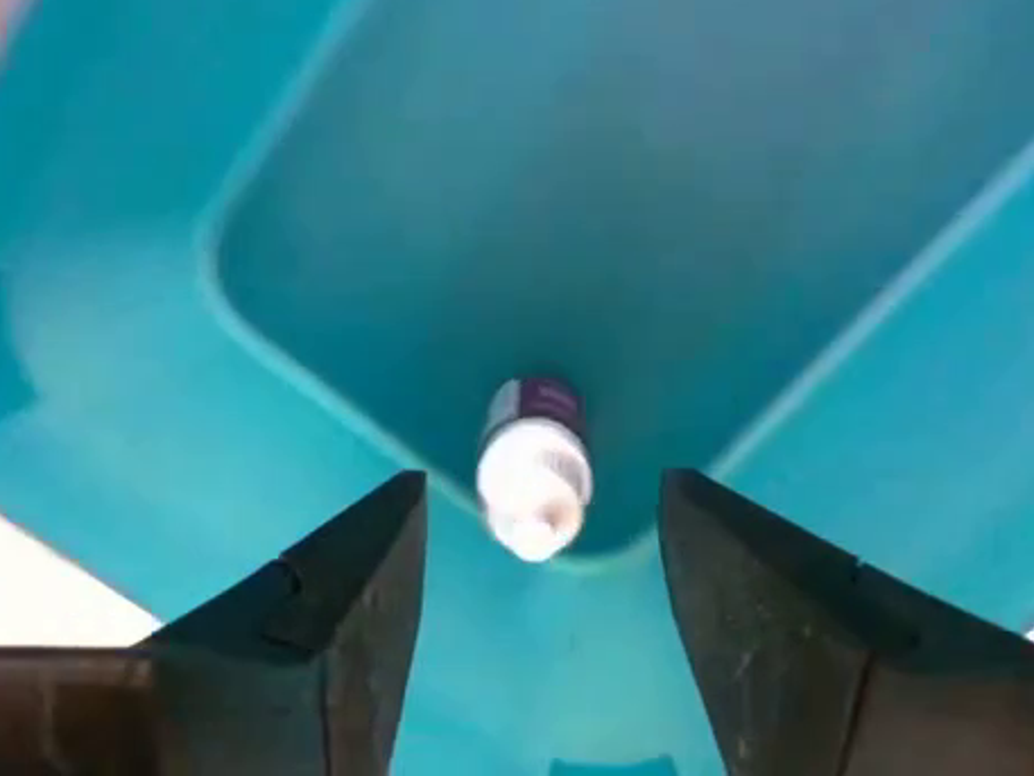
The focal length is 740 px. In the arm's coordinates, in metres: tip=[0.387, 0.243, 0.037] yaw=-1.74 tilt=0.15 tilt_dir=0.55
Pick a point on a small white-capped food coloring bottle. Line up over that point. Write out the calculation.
Small white-capped food coloring bottle: pixel (535, 471)
Going straight down, the gripper lands at: (551, 496)
Gap right in the picture: about -0.003 m
Gap up in the picture: about 0.004 m
Picture right, in the arm's axes = (cos(yaw), sin(yaw)) = (cos(-1.74), sin(-1.74)) = (-0.168, -0.986)
Picture up, in the arm's axes = (-sin(yaw), cos(yaw)) = (0.986, -0.168)
Move = gap right * picture right + gap up * picture up = -0.003 * (-0.168, -0.986) + 0.004 * (0.986, -0.168) = (0.004, 0.002) m
Goal = tip + move = (0.387, 0.243) + (0.004, 0.002) = (0.391, 0.245) m
Distance to move = sqrt(0.004^2 + 0.002^2) = 0.004 m
Lined up to begin with (within 0.02 m)? 0.004 < 0.02, so yes
